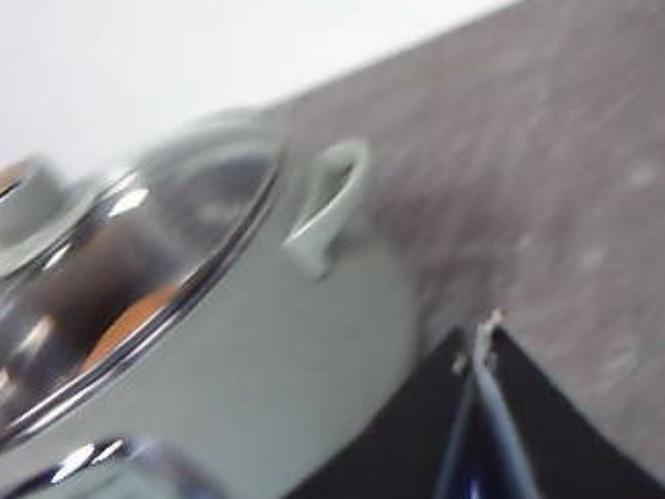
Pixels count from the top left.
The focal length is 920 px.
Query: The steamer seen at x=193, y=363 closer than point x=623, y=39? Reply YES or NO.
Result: YES
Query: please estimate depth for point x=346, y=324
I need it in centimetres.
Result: 42.4 centimetres
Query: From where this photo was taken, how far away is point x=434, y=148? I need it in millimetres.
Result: 671 millimetres
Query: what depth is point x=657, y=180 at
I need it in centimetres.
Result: 47.8 centimetres
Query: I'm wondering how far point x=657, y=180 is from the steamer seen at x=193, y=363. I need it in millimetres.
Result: 260 millimetres
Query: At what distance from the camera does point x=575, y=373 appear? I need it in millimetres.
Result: 412 millimetres
